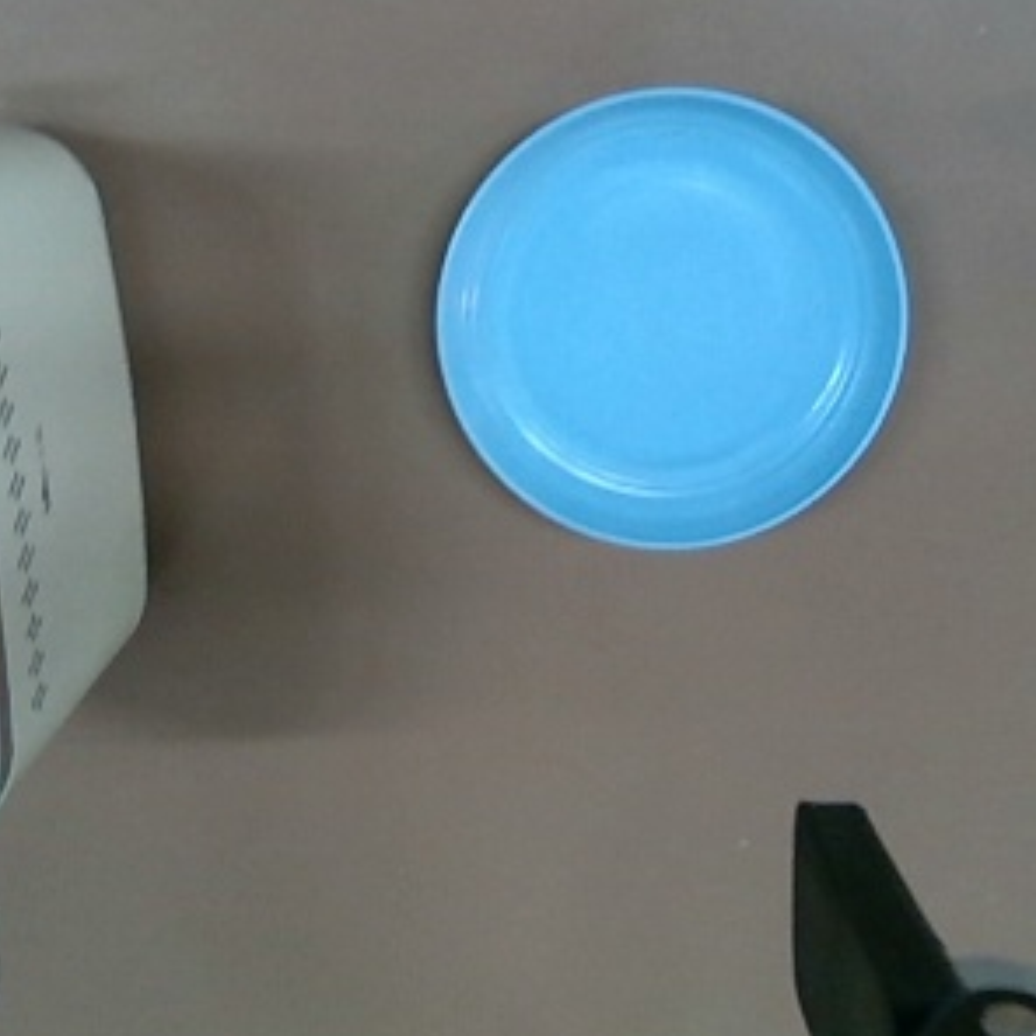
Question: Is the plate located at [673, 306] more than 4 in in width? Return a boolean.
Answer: True

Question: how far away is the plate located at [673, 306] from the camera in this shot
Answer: Approximately 0.590 m.

